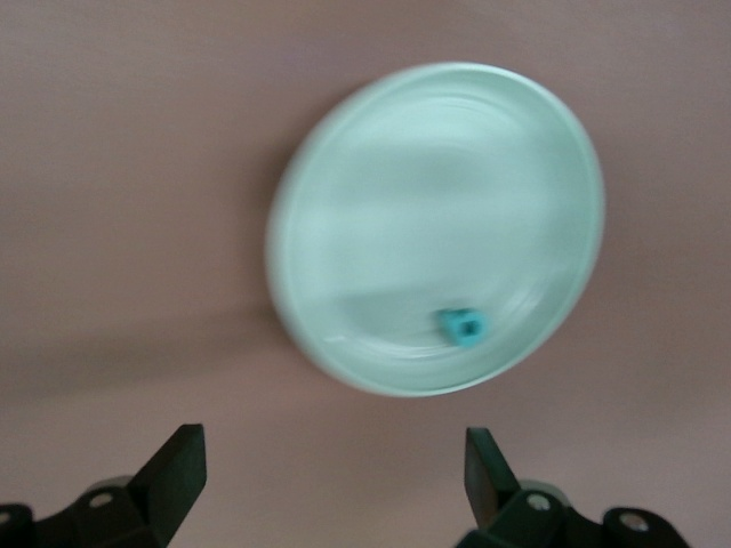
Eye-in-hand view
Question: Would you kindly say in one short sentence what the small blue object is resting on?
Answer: The small blue object is on the pale green plate.

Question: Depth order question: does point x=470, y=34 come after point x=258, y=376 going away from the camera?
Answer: no

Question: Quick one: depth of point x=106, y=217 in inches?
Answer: 9.1 inches

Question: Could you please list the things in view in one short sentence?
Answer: In view are a pale green plate, a small blue object, two black gripper fingers and a plain pinkish-brown surface.

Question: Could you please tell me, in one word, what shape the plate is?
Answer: Round

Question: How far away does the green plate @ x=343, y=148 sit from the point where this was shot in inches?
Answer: 9.1 inches

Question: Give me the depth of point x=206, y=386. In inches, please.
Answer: 11.1 inches

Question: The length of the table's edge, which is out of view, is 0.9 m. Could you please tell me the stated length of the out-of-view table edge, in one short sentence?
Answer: The stated length of the table's edge is 0.9 m.

